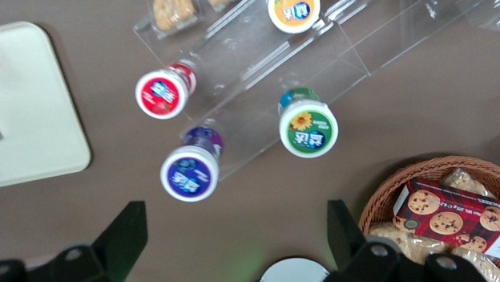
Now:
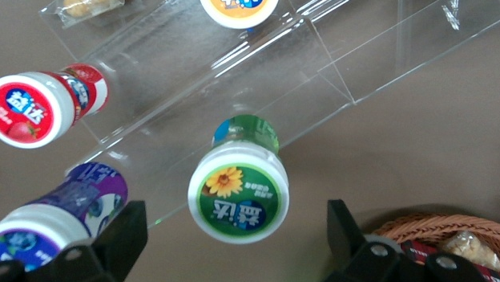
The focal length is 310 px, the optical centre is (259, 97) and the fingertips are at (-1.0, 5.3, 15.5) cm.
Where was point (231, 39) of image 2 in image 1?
[280, 38]
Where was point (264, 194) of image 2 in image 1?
[324, 127]
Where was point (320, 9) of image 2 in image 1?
[343, 15]
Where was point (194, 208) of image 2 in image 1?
[284, 138]
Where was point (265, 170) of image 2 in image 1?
[324, 113]
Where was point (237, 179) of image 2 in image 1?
[309, 119]
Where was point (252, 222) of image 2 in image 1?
[317, 143]
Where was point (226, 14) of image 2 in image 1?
[287, 25]
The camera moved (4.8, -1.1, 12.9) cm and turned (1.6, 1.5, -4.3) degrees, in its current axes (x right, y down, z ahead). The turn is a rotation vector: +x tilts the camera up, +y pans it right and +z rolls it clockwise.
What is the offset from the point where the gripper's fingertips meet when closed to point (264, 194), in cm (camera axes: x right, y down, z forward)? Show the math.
In image 1: (324, 127)
Lens distortion: small
Corrected for the turn = (324, 127) rotated by (-1.6, -1.5, 4.3) degrees = (313, 140)
Shift in y = 140 - 194 = -54 px
Pixels from centre = 140 - 97 = 43 px
Depth = (focal length * move down - pixels from centre * move ahead) / shift = (310 * (-1.1) - 43 * 12.9) / (-54) = (-341 - 554.7) / (-54) = -895.7 / (-54) = 16.6 cm
Right of the camera = (x - centre x) * depth / focal length = (264 - 259) * 16.6 / 310 = 0.3 cm
Down from the camera = (y - centre y) * depth / focal length = (194 - 97) * 16.6 / 310 = 5.2 cm
Offset = (right, down, depth) - fingertips = (0.3, 5.2, 16.6) - (-1.0, 5.3, 15.5) = (1.3, -0.1, 1.1) cm
Would closing now pinch that exact spot? maybe
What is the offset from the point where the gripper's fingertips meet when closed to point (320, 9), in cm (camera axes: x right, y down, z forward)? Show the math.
In image 1: (343, 15)
Lens distortion: small
Corrected for the turn = (343, 15) rotated by (-1.6, -1.5, 4.3) degrees = (339, 31)
Shift in y = 31 - 9 = 22 px
Pixels from centre = 31 - 97 = -66 px
Depth = (focal length * move down - pixels from centre * move ahead) / shift = (310 * (-1.1) - (-66) * 12.9) / 22 = (-341 - (-851.4)) / 22 = 510.4 / 22 = 23.2 cm
Right of the camera = (x - centre x) * depth / focal length = (320 - 259) * 23.2 / 310 = 4.6 cm
Down from the camera = (y - centre y) * depth / focal length = (9 - 97) * 23.2 / 310 = -6.6 cm
Offset = (right, down, depth) - fingertips = (4.6, -6.6, 23.2) - (-1.0, 5.3, 15.5) = (5.6, -11.9, 7.7) cm
Would closing now pinch that exact spot? no
